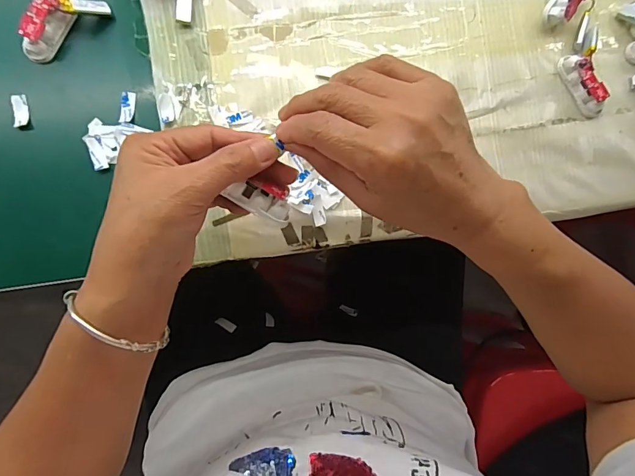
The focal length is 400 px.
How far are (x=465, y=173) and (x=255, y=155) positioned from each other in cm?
12.4

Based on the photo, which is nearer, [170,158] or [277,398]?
[170,158]

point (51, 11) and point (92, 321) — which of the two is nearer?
point (92, 321)

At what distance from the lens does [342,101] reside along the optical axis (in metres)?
0.213

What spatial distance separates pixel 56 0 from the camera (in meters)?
0.331

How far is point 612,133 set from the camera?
1.223ft

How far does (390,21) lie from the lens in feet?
1.195

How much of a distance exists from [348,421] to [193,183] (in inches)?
9.33

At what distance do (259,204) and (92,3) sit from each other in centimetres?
23.1

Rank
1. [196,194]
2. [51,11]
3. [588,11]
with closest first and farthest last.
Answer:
[196,194]
[51,11]
[588,11]

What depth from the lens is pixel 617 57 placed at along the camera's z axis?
1.241 ft

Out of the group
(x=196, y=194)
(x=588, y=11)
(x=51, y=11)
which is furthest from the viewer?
(x=588, y=11)

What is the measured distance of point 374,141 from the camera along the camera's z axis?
0.663 feet

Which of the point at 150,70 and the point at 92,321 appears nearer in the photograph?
the point at 92,321

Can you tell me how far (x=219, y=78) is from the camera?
1.164 feet

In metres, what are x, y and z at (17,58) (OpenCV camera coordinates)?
(-0.241, -0.145, 0.347)

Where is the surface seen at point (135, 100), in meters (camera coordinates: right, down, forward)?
(-0.151, -0.114, 0.349)

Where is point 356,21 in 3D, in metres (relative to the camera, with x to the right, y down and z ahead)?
(0.036, -0.196, 0.363)

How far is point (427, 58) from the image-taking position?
1.198 ft

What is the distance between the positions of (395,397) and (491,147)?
254mm

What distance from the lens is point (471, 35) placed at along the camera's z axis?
36.9 centimetres

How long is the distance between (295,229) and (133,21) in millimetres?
223

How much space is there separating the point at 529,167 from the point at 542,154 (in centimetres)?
1.9
